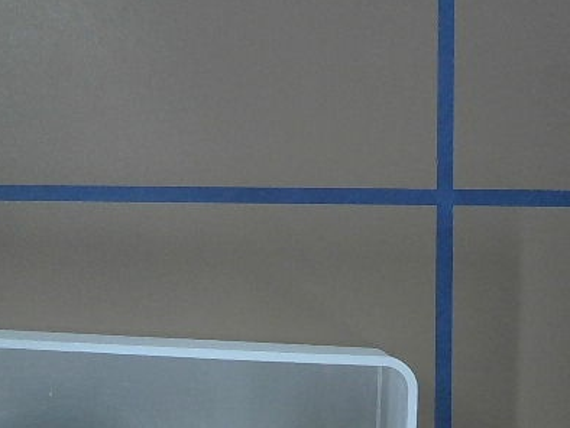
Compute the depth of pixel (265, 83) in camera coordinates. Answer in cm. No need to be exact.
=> 42 centimetres
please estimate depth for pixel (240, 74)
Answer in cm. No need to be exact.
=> 42 centimetres
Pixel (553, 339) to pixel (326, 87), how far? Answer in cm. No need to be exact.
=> 20 centimetres
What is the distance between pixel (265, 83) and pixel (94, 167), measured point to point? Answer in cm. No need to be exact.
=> 12 centimetres
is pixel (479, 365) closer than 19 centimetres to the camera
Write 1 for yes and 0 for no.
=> 0
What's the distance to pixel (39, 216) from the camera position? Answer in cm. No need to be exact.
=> 44 centimetres
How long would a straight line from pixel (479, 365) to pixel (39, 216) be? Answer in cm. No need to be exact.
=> 29 centimetres
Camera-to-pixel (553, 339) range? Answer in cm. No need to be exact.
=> 38 centimetres
